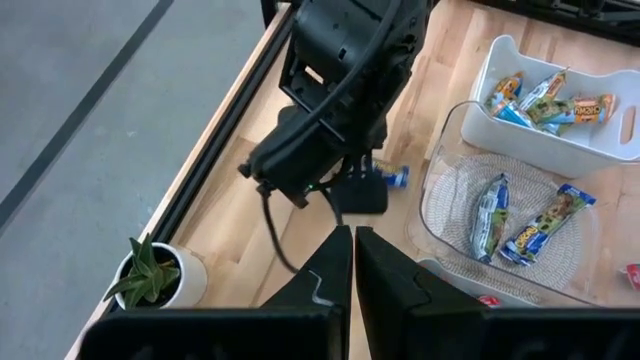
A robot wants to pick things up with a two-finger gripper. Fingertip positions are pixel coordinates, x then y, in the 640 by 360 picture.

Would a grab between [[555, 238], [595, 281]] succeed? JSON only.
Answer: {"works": false, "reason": "misses"}

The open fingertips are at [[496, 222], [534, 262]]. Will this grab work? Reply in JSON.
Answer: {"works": false, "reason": "off_balance"}

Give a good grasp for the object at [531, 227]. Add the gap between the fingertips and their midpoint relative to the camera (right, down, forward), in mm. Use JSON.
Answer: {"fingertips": [[524, 212], [557, 241]], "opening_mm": 51, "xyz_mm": [278, 55, 408]}

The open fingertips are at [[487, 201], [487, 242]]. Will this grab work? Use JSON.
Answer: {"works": false, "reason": "too_narrow"}

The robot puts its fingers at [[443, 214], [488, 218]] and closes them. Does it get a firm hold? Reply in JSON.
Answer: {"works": false, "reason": "finger_hits_object"}

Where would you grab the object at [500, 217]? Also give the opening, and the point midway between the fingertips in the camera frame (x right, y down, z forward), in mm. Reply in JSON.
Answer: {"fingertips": [[466, 213], [508, 229]], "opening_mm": 55, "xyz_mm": [211, 49, 412]}

